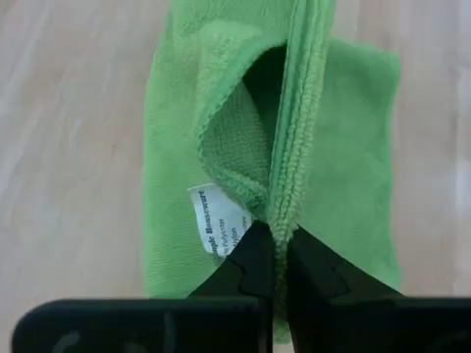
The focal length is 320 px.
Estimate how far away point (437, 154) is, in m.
0.219
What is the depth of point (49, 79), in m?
0.182
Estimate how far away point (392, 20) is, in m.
0.239
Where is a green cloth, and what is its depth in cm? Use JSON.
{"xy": [289, 172], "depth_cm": 9.8}
